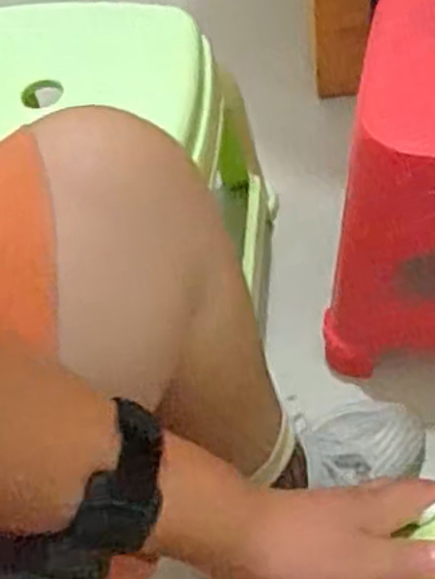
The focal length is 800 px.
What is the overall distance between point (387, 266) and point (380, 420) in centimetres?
15.4

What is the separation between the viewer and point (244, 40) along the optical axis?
1240 mm

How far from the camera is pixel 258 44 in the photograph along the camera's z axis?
4.018ft

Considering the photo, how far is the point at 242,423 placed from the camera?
1.666 feet

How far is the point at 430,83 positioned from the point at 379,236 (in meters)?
0.142

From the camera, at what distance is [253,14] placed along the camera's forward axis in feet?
4.053

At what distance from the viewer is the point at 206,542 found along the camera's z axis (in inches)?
15.35

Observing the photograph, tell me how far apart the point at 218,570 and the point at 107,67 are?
47.9 centimetres

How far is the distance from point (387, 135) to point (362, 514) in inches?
11.60

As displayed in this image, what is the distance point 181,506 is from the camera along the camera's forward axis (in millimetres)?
385

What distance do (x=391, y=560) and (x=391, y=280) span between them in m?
0.344

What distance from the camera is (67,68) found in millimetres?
727

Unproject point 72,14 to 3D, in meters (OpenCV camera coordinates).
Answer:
(-0.134, -0.255, 0.728)

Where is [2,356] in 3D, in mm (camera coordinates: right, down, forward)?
(-88, 26, 342)

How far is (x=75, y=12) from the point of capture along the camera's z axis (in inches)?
28.57

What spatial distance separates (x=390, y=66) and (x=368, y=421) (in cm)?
33.2

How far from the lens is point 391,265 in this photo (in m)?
0.704

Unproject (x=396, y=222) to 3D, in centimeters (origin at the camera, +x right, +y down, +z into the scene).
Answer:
(15.0, -5.6, 66.1)
